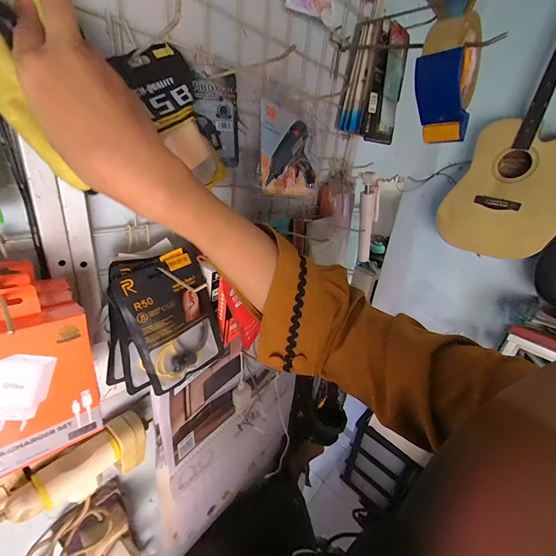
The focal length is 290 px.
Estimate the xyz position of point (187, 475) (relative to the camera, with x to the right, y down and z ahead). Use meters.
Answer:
(-0.184, 0.403, 0.589)

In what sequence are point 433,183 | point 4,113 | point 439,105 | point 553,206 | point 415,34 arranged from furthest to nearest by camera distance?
point 433,183
point 553,206
point 415,34
point 439,105
point 4,113

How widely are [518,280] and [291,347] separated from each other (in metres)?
1.31

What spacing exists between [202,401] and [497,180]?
4.158 feet

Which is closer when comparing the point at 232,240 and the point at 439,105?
the point at 232,240

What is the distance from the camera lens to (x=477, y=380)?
21.9 cm

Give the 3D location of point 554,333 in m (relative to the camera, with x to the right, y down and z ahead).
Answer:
(0.951, 0.192, 0.994)

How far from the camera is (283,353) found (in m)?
0.30

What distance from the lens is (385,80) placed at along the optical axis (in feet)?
1.75

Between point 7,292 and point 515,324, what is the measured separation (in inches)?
54.20

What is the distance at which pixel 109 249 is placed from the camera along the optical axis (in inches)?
13.80

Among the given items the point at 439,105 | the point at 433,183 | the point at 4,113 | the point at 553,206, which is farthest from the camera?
the point at 433,183

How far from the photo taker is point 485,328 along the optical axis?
1.42 meters

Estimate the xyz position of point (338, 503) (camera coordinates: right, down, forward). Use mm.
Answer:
(378, 1405, 1802)

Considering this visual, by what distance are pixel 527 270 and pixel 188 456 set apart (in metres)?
1.33

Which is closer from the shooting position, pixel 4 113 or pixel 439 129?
pixel 4 113

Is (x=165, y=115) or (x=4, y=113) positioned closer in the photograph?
(x=4, y=113)

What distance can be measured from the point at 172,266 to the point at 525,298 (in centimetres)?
146.1

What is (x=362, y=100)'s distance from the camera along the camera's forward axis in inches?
21.63

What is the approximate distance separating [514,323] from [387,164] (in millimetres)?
862

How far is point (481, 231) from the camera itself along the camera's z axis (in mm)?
1211

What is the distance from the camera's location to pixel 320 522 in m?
1.74

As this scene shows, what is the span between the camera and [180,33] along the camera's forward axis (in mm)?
320
